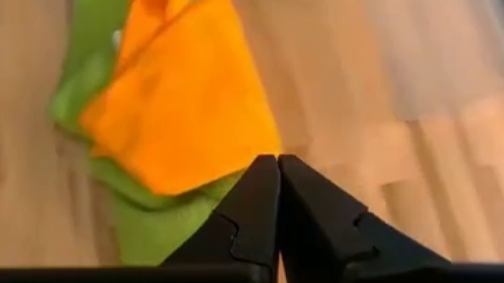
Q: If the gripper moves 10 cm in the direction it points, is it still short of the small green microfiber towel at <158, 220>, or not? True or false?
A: True.
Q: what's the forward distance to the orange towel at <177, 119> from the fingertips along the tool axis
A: 17.4 cm along the approach axis.
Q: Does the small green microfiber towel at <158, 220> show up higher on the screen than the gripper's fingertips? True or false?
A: False.
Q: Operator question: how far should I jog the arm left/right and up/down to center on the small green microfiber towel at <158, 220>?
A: Jog 6.3 cm to the left and 11.8 cm down.
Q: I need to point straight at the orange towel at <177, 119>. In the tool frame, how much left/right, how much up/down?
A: The alignment correction needed for the orange towel at <177, 119> in the gripper frame is 5.1 cm to the left and 6.1 cm down.
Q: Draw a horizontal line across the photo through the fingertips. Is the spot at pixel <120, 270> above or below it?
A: In the photo, the spot at pixel <120, 270> is below the fingertips.
